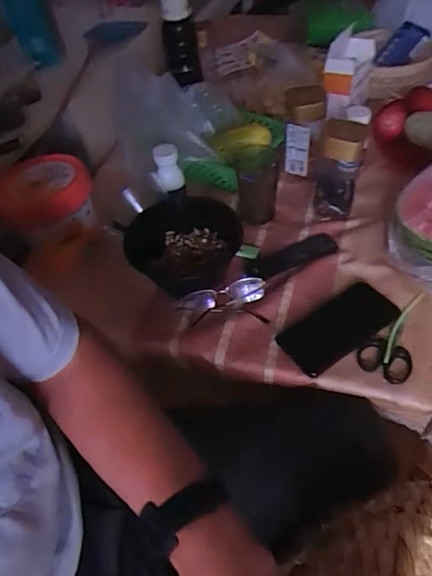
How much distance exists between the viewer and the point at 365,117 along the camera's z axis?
28.40 inches

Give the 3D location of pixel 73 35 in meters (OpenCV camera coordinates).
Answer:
(-0.307, -0.545, 0.943)

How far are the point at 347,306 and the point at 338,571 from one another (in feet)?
1.06

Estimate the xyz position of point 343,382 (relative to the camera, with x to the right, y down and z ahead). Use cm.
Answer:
(15.8, 11.6, 53.9)

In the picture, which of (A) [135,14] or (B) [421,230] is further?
(A) [135,14]

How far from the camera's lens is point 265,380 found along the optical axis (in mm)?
570

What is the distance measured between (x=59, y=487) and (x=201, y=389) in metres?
0.28

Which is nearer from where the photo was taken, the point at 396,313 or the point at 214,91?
the point at 396,313

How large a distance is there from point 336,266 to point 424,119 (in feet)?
1.13

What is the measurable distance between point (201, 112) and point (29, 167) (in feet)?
1.10

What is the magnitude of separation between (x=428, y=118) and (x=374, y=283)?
36.0cm

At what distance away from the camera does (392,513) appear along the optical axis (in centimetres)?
43.4

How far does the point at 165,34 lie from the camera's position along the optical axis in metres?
0.86

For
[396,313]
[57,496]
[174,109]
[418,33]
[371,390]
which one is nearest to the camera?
[57,496]

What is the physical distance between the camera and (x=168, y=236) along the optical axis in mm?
683

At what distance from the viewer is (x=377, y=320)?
0.59m

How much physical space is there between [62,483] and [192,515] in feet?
0.41

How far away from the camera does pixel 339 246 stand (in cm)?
67.6

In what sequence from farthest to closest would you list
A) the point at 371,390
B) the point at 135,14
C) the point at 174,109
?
the point at 135,14
the point at 174,109
the point at 371,390

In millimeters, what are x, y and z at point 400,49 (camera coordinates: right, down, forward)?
(399, -516, 944)

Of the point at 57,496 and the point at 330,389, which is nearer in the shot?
the point at 57,496

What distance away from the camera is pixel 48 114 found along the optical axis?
0.84m

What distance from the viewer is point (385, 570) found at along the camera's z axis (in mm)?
369
